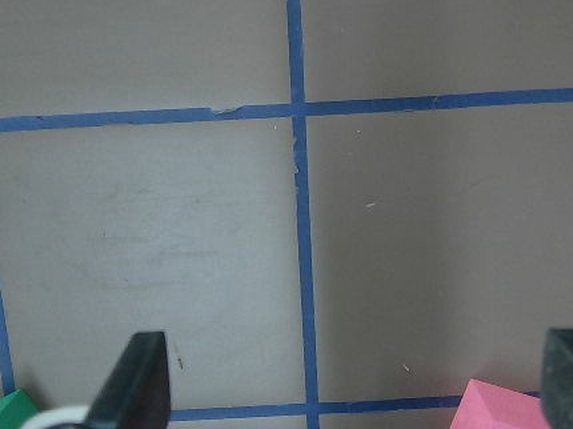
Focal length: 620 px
Can you tell how far the surface at (81,68) is from the camera, in centimeters? Number only.
44.5

What's the distance from my viewpoint to the surface at (167,333), in centimeters? Number only.
48.9

Along the viewing direction, how far away is the surface at (256,97), in centimeters? Number only.
44.6

Tell me if the surface at (355,217) is nearer to the camera than 60 centimeters. (yes/no)
yes

What's the camera's distance to the surface at (224,229), in centimeters? Number only.
46.9

